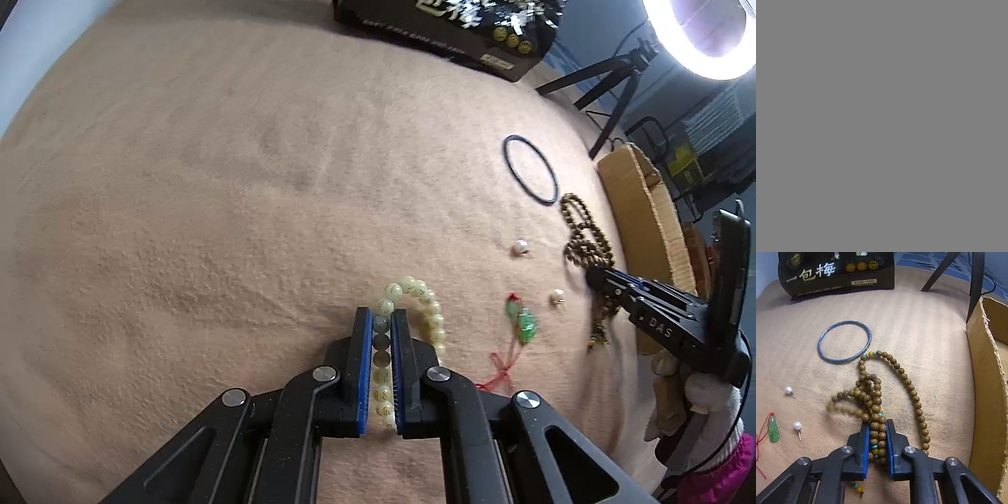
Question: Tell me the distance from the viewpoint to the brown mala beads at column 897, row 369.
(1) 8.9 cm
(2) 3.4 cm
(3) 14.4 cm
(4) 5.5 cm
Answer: (3) 14.4 cm

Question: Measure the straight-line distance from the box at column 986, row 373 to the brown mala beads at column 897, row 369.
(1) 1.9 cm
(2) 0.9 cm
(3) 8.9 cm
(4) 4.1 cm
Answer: (3) 8.9 cm

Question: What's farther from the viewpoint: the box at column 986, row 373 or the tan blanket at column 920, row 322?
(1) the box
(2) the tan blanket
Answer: (2) the tan blanket

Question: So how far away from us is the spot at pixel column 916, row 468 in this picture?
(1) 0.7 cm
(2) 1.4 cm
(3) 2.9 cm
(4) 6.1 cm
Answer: (4) 6.1 cm

